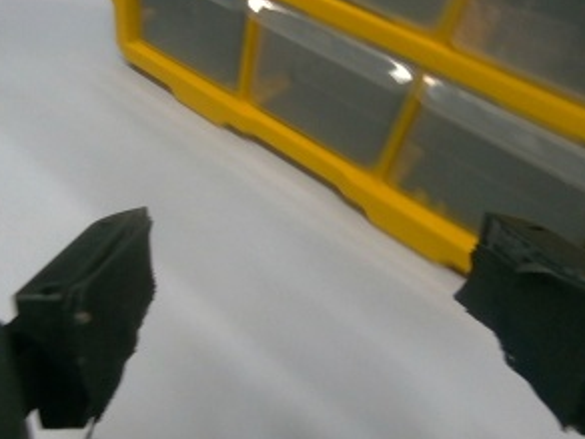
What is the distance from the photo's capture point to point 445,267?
28.4cm

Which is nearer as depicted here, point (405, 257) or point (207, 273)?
point (207, 273)

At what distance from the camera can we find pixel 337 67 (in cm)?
26.4

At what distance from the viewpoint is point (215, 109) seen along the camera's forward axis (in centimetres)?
33.3

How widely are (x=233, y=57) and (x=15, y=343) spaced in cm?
28.0

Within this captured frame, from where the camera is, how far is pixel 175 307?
22.6 cm

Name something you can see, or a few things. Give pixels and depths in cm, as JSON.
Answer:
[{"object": "cabinet", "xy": [403, 103], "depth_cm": 25.1}]

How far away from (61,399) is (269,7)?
0.255 m

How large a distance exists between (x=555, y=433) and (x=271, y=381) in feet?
0.466

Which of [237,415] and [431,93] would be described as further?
[431,93]

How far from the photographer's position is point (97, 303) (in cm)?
6.9

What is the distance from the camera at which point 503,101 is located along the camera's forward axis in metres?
0.216

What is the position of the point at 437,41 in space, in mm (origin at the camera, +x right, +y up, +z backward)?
(74, 91, -225)

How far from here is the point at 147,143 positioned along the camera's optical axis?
1.024 ft

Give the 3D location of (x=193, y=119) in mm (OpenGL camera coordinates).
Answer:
(-79, 80, -342)

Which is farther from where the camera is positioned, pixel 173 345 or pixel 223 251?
pixel 223 251

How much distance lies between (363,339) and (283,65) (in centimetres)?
18.0

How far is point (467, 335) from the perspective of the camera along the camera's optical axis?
25.1cm
